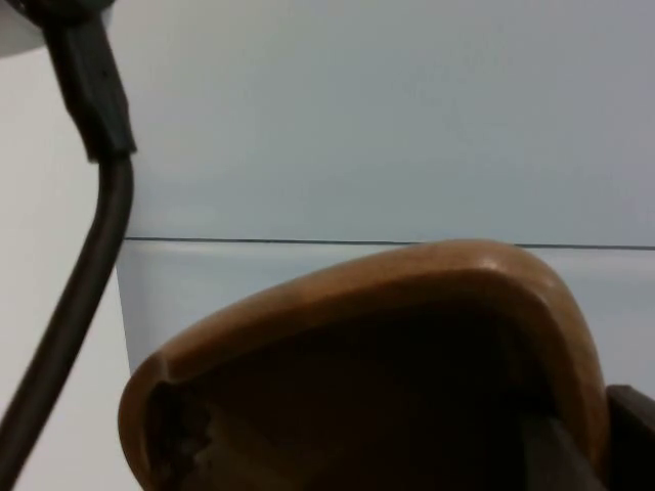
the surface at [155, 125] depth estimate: 59cm
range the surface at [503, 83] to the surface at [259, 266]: 27cm
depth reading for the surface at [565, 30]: 46cm
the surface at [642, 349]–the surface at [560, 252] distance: 10cm
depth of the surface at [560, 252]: 51cm
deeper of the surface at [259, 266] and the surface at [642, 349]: the surface at [259, 266]
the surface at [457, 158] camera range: 51cm
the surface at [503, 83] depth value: 48cm
